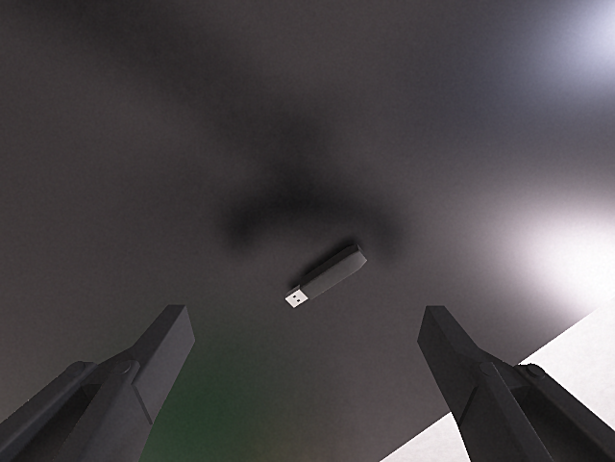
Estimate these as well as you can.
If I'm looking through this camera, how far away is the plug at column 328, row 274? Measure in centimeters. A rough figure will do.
Approximately 14 cm
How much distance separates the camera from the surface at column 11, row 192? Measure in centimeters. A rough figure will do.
Approximately 14 cm
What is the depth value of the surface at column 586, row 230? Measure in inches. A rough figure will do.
Approximately 5 in
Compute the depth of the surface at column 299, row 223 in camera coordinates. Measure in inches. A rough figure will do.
Approximately 5 in
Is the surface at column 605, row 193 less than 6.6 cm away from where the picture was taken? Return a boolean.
False
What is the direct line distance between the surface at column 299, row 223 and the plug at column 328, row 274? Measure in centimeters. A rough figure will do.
Approximately 3 cm
